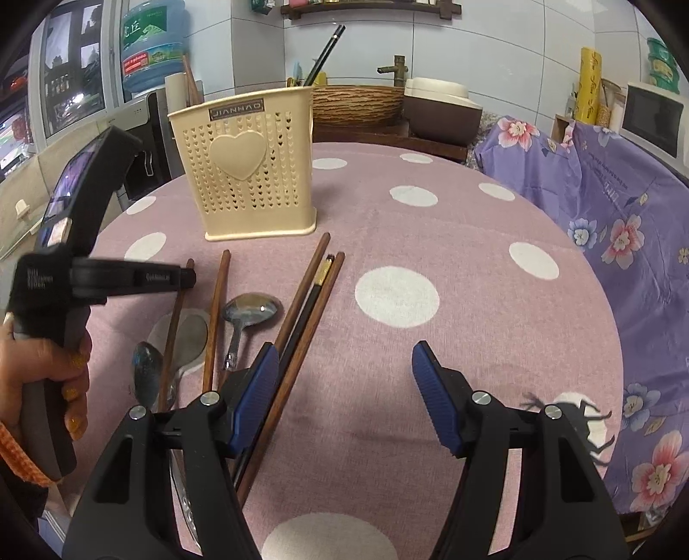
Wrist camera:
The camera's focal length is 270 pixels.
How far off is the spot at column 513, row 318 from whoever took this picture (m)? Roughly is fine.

0.19 meters

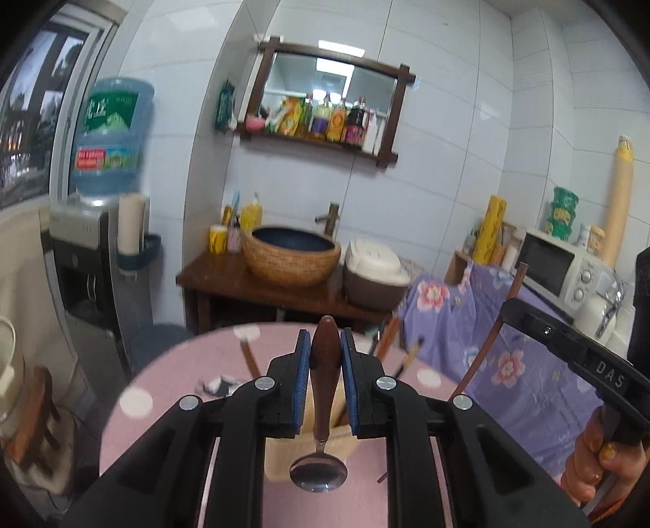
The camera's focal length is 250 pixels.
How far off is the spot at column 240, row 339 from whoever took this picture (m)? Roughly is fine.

0.56 meters

